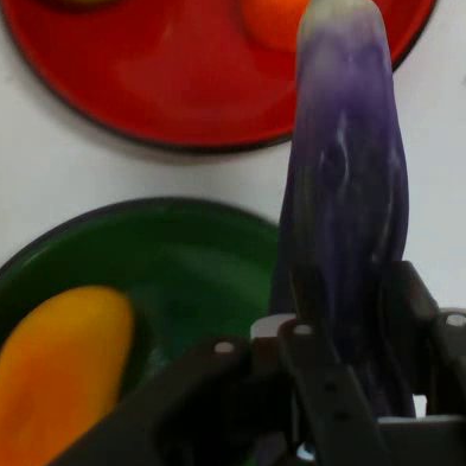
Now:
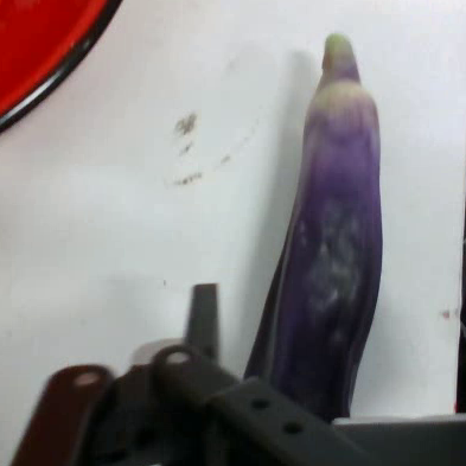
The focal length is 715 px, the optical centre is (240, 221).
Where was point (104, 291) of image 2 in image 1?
[432, 188]
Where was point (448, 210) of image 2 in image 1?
out of view
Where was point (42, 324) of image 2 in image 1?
hidden
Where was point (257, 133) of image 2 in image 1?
out of view
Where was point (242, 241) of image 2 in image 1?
out of view
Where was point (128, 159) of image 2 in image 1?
[436, 104]
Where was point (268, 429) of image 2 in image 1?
on the gripper
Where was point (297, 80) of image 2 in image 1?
out of view
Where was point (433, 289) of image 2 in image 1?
out of view
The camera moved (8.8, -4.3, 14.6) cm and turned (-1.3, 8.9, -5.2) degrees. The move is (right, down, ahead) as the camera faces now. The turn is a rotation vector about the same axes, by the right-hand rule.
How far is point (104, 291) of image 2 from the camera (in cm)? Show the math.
Match in image 1: (432, 188)
Lens distortion: small
Corrected for the turn = (432, 188) rotated by (1.3, -8.9, 5.2) degrees = (320, 185)
Shift in x = 320 - 104 = 216 px
Pixels from centre = 320 - 240 = 80 px
Depth = (focal length × move right - pixels from centre × move ahead) / shift = (715 × 8.8 - 80 × 14.6) / 216 = (6292 - 1168) / 216 = 5124 / 216 = 23.7 cm
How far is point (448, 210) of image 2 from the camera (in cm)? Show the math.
Match in image 1: out of view, so can't triangulate
Depth by eye ≈ 26.2 cm
